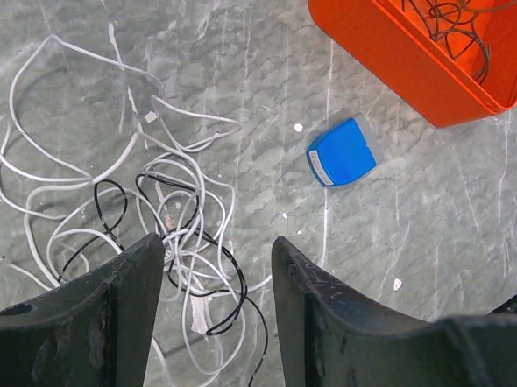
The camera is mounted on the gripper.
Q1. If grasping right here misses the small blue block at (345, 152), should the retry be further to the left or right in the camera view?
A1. right

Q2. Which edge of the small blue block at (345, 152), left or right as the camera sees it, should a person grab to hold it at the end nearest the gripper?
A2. left

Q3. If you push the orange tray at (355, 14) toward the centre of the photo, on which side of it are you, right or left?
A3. right

